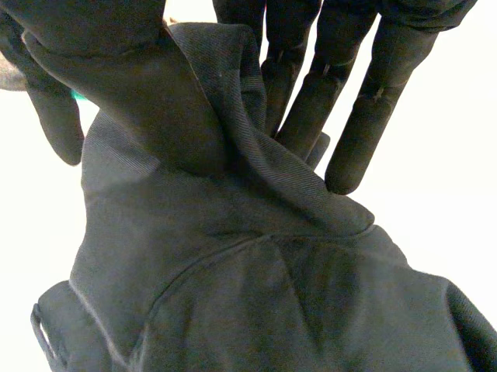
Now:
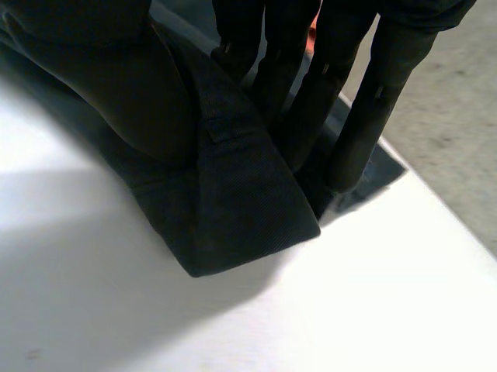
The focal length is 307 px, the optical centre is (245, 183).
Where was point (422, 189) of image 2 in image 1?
[410, 203]
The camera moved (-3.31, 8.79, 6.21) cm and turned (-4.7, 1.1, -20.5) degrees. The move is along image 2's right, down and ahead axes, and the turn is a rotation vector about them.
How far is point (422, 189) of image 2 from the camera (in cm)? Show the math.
In image 1: (410, 203)
Lens distortion: small
With the camera's turn undone = (410, 203) rotated by (4.7, -1.1, 20.5) degrees = (388, 233)
Shift in y = 233 - 189 = 44 px
Pixels from centre = 233 - 183 = 50 px
Depth = (focal length · move down - pixels from centre · move ahead) / shift = (307 · 8.79 - 50 · 6.21) / 44 = (2698.53 - 310.5) / 44 = 2388.03 / 44 = 54.3 cm
